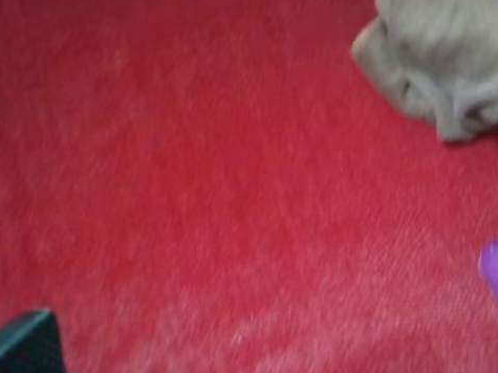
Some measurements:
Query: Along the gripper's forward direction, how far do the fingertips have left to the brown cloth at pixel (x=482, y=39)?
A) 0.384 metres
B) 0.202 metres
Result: B
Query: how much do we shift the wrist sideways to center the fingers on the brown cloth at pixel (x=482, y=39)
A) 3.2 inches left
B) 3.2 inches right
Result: B
